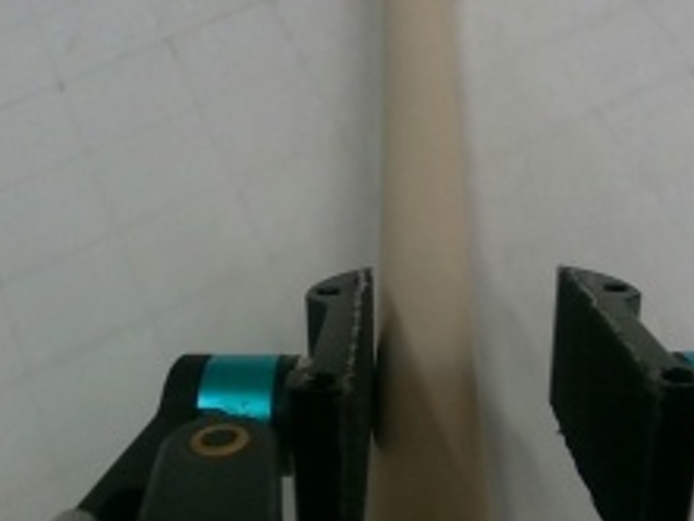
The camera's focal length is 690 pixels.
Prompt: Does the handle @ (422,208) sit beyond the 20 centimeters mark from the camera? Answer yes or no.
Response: No

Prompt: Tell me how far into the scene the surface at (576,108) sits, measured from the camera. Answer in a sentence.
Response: The depth of the surface at (576,108) is 13.7 centimeters.

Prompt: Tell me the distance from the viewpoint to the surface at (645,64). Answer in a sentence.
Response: The depth of the surface at (645,64) is 13.9 centimeters.

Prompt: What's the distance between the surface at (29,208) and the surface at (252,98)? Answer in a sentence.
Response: As the crow flies, the surface at (29,208) to the surface at (252,98) is 4.9 centimeters.

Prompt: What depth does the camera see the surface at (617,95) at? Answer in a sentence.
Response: The range from the camera to the surface at (617,95) is 13.7 centimeters.

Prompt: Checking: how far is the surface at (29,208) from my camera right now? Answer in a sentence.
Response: The estimated depth of the surface at (29,208) from the camera is 14.0 centimeters.

